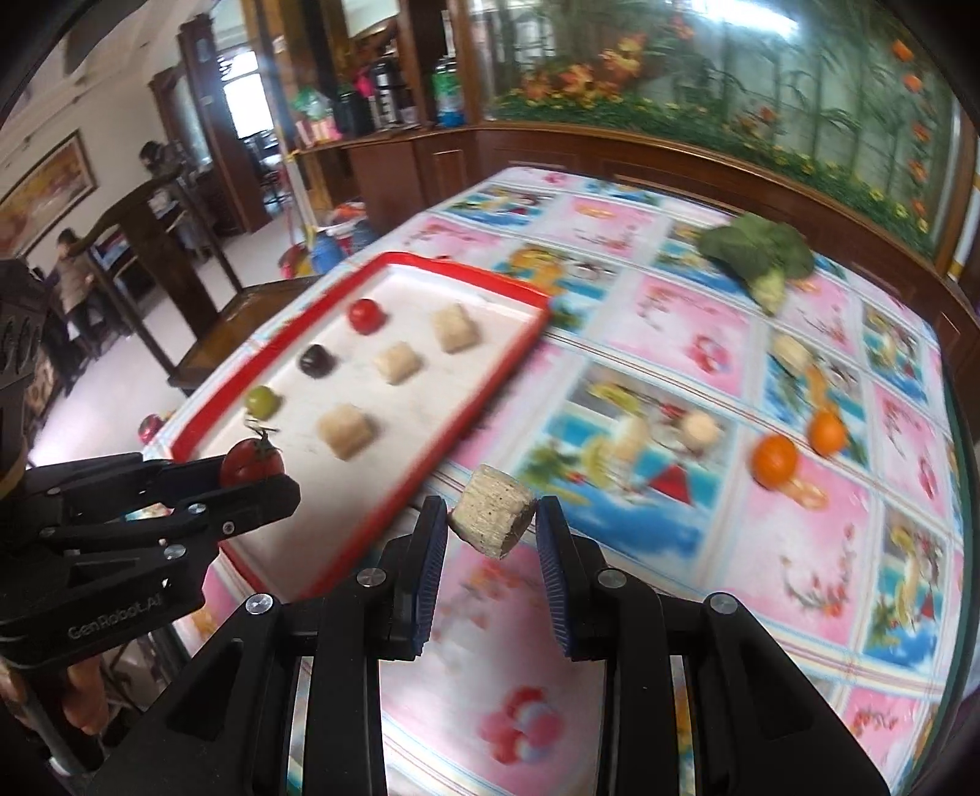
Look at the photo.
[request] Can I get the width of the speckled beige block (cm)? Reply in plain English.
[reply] Probably around 2.3 cm.
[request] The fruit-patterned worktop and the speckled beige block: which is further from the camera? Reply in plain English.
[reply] Looks like the fruit-patterned worktop.
